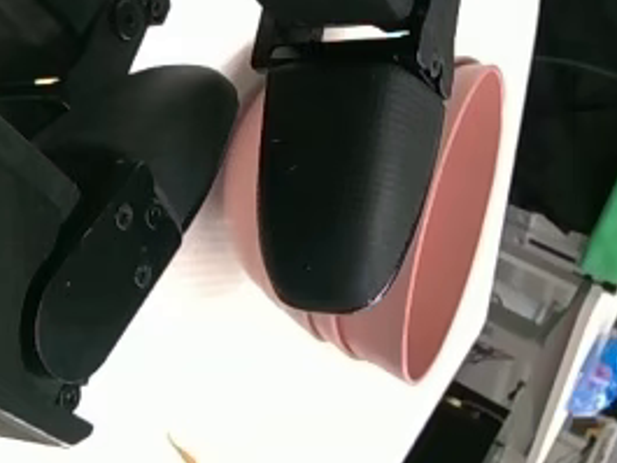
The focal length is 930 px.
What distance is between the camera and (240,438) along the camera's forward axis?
48.2 cm

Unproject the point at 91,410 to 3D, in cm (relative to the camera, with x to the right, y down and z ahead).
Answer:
(-7.6, 6.2, 33.7)

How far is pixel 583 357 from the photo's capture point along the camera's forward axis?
4.753ft

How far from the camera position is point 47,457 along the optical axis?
32.6 centimetres

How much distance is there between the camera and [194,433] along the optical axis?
1.404 ft

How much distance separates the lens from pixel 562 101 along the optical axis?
1.041 meters

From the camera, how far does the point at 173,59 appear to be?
0.947 ft

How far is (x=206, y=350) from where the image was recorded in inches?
15.79

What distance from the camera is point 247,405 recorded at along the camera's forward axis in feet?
1.550

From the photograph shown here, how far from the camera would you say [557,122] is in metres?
1.065
